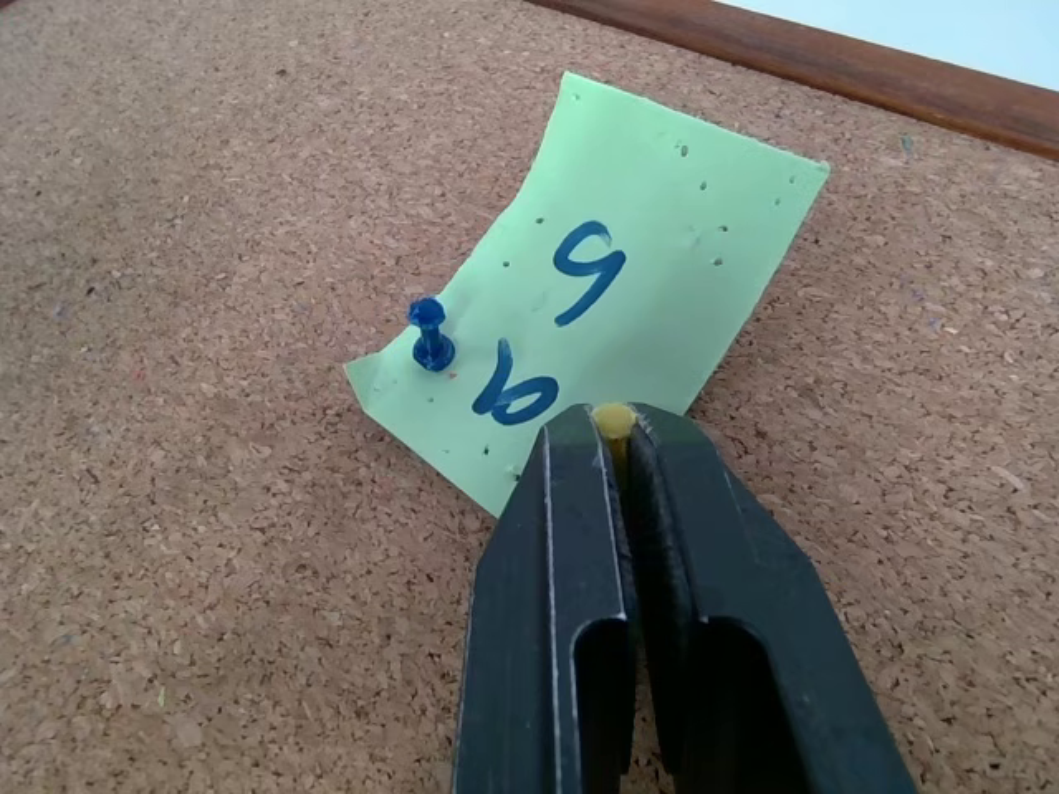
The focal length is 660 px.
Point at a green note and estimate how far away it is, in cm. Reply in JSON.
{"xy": [647, 248], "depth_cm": 11.4}
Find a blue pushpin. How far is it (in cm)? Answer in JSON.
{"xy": [432, 330], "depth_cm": 10.9}
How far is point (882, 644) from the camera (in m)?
0.086
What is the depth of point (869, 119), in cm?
13.8
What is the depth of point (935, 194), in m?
0.125
